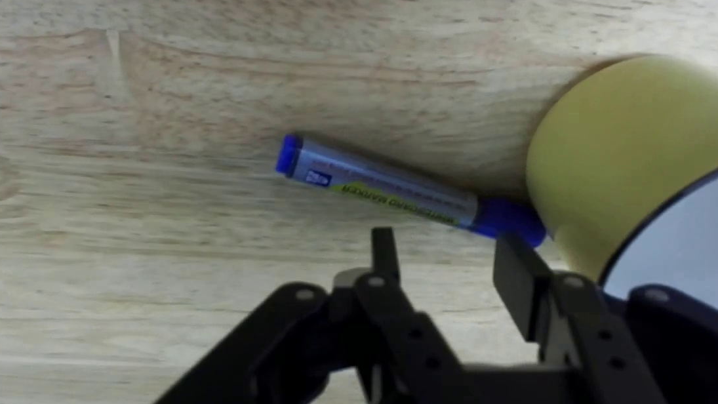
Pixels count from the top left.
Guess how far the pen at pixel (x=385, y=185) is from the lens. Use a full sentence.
From the viewpoint of this photo, the pen at pixel (x=385, y=185) is 208 mm away.
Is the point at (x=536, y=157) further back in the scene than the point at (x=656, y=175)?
Yes.
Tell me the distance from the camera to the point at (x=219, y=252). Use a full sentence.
In camera coordinates, the point at (x=219, y=252) has a depth of 241 mm.
